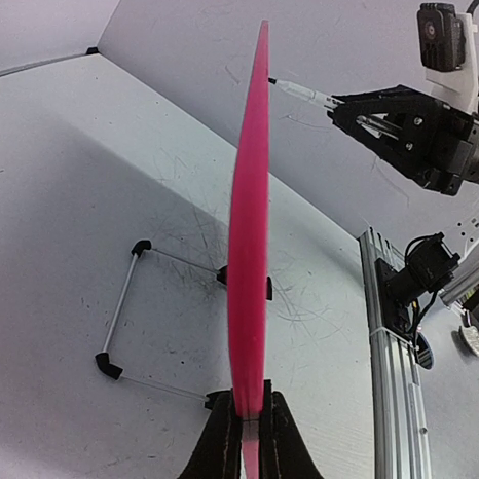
<question>If the end effector should aim straight at the white marker at pixel (310,96), what in-plane move is needed? In centimeters, please. Just the number. Positive means left and down.</question>
<answer>-4.0, -6.9</answer>
<question>How far to go forward till I'm level with the white marker at pixel (310,96)? In centimeters, please. Just the number.</question>
<answer>19.2</answer>
